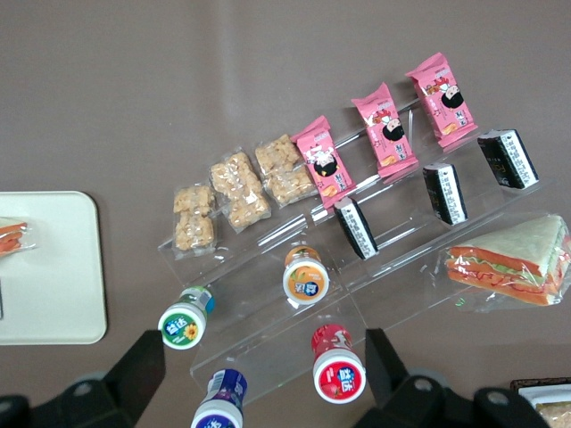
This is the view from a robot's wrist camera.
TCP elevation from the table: 41.9 cm
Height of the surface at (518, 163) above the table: 13.8 cm
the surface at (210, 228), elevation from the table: 5.1 cm
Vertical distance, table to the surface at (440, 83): 6.1 cm
